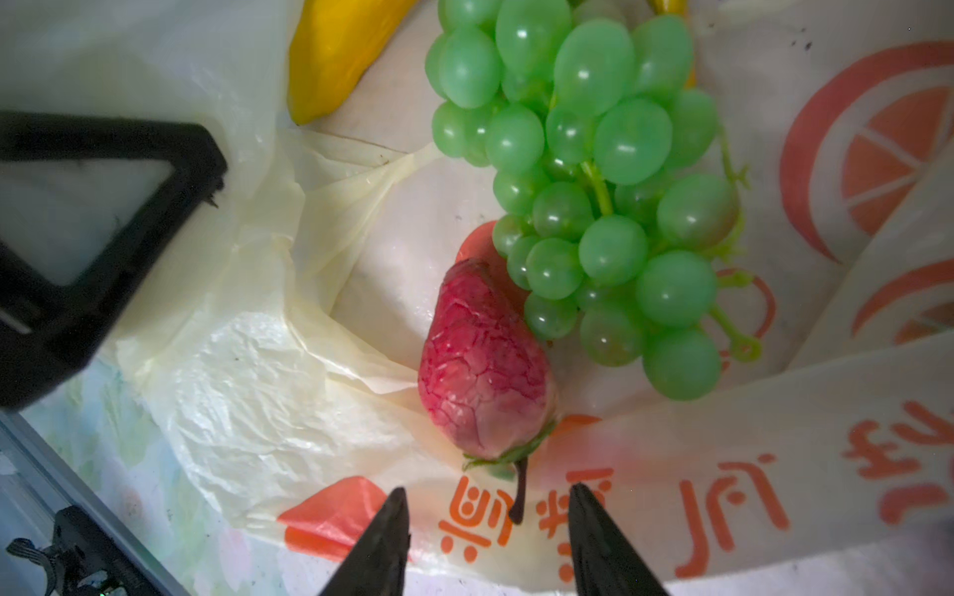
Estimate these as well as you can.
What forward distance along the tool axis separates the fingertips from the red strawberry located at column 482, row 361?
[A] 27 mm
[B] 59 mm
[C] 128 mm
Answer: [A] 27 mm
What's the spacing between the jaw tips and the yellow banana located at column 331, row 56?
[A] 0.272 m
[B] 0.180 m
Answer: [B] 0.180 m
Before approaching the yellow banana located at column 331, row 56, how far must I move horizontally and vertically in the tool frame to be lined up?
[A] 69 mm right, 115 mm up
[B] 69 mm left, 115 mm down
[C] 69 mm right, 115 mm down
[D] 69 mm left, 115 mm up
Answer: [D] 69 mm left, 115 mm up
